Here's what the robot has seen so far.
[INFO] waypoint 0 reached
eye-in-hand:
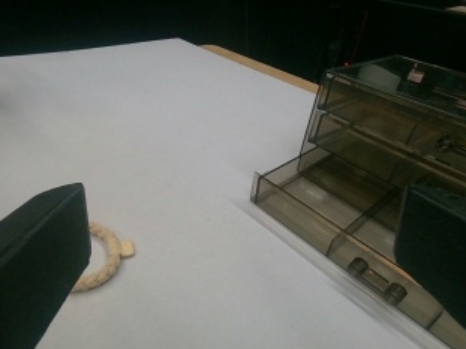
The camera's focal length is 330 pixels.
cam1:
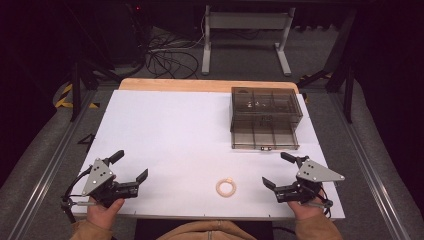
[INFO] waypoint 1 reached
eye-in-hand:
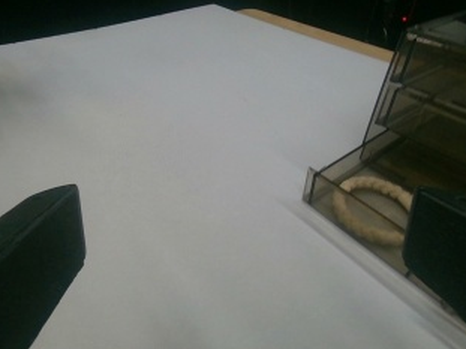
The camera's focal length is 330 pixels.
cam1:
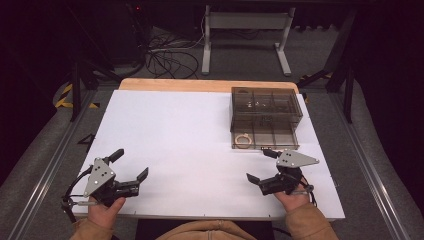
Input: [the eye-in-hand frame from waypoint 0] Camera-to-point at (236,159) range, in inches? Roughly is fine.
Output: roughly 13 inches
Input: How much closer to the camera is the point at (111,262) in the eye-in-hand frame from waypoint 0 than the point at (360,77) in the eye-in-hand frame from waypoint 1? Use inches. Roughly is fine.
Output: 8 inches
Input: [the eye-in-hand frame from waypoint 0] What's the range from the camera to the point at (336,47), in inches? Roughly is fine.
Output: roughly 81 inches
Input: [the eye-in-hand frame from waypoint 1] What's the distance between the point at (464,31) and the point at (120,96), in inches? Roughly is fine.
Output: roughly 12 inches
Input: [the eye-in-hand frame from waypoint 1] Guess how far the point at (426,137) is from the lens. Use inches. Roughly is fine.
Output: roughly 9 inches
